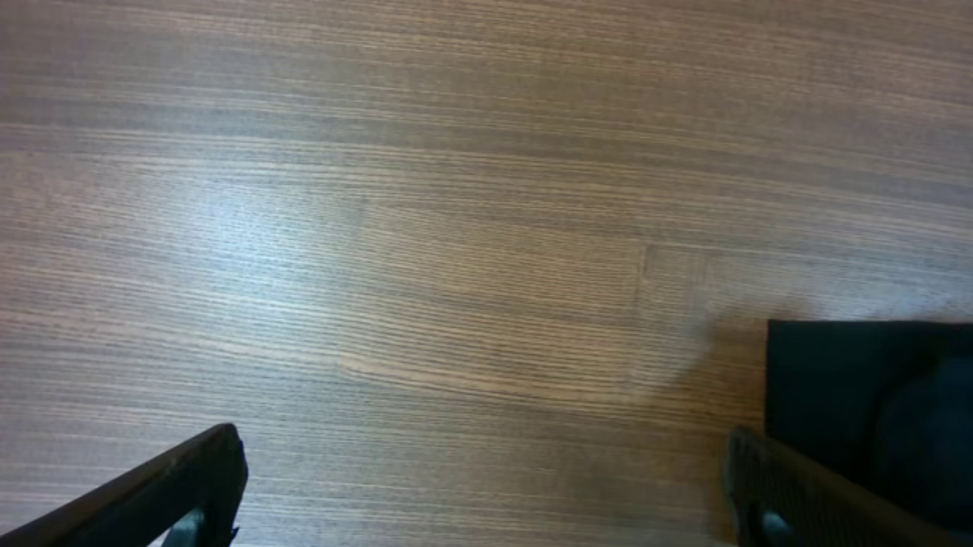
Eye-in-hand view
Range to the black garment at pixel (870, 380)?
27.4 cm
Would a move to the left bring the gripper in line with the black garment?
no
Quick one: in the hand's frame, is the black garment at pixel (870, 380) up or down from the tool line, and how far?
10.2 cm down
